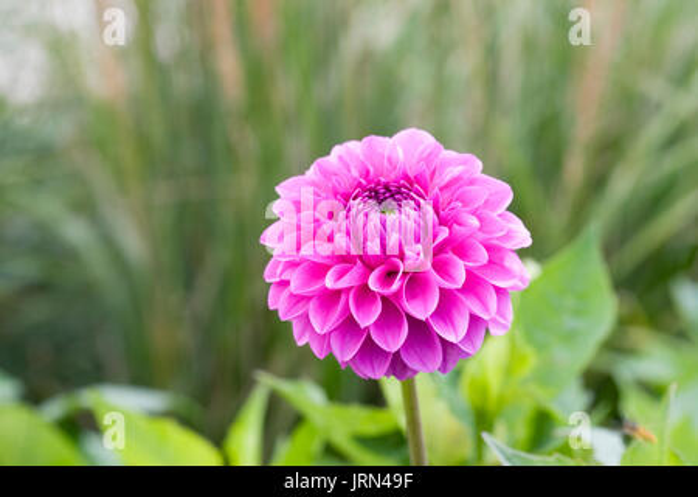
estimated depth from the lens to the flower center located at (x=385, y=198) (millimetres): 422
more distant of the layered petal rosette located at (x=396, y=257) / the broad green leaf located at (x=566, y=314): broad green leaf
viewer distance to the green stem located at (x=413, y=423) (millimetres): 426
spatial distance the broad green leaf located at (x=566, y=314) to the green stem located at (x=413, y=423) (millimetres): 139
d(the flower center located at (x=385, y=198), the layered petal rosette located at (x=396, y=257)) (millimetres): 28
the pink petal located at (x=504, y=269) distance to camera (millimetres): 403
